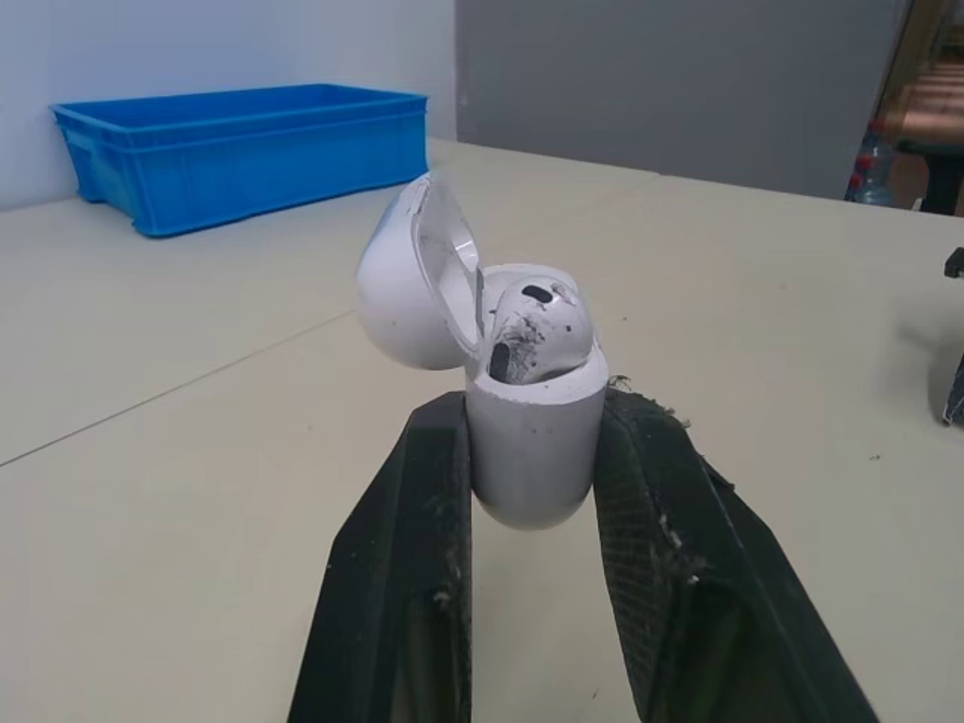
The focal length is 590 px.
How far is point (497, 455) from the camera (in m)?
0.080
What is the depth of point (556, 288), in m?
0.079
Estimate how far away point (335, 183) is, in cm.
54.4
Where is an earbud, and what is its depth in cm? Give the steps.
Position in the image: (539, 339)
Opposite edges: (541, 276), (541, 380)
Size in pixels = 380 - 276 = 104 px
Physical size ≈ 1.4 cm
Distance = focal length × physical size / size in pixels = 590 × 1.4 / 104 = 7.9 cm
